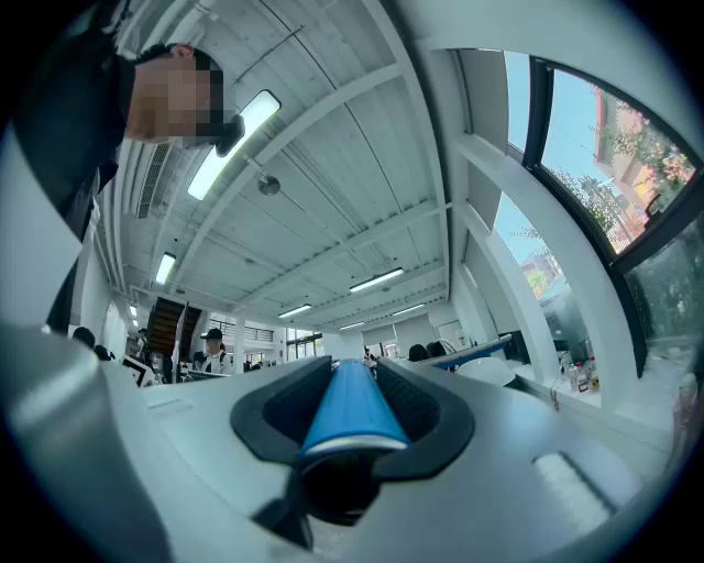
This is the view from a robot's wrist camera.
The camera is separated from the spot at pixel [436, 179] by 1625 mm.
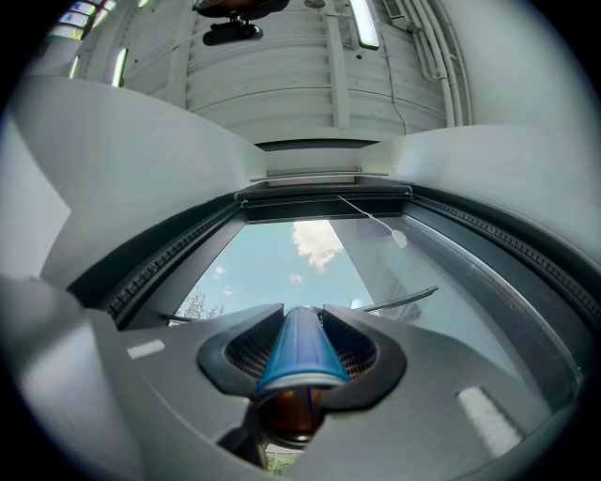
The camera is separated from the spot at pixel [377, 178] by 783 mm.
